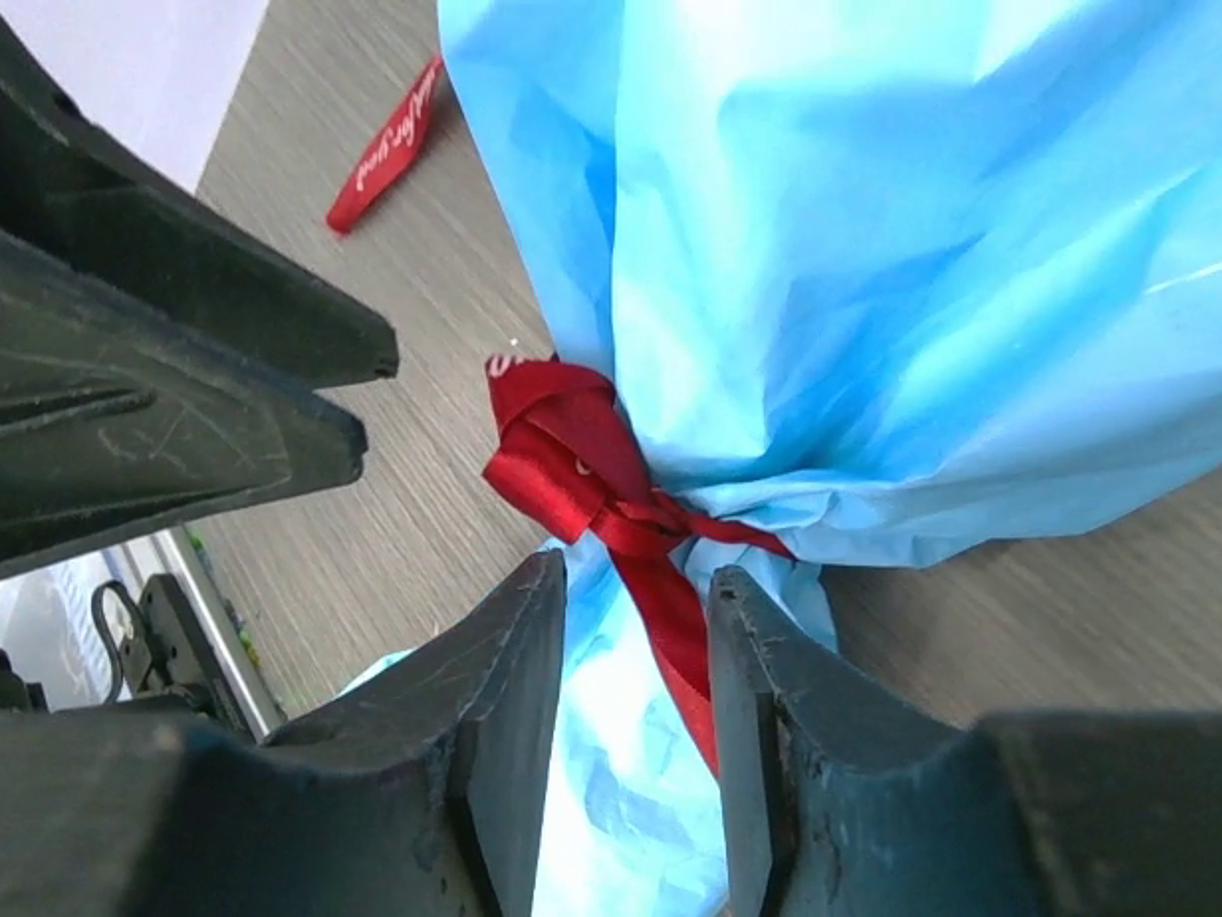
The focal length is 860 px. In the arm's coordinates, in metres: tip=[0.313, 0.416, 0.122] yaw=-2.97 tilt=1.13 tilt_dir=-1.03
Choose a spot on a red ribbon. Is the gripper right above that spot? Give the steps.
Red ribbon: at (566, 471)
Where the gripper would land: (828, 578)
Error right in the image: about -0.031 m
Error up in the image: about 0.023 m
Image right, in the arm's axes = (cos(yaw), sin(yaw)) = (cos(-2.97), sin(-2.97)) = (-0.985, -0.171)
Image up, in the arm's axes = (-sin(yaw), cos(yaw)) = (0.171, -0.985)
Move = error right * image right + error up * image up = -0.031 * (-0.985, -0.171) + 0.023 * (0.171, -0.985) = (0.034, -0.017) m
Goal = tip + move = (0.313, 0.416) + (0.034, -0.017) = (0.347, 0.399) m
Length of the move = sqrt(0.034^2 + (-0.017)^2) = 0.038 m
Lined up (within 0.02 m)? 0.038 >= 0.02, so no
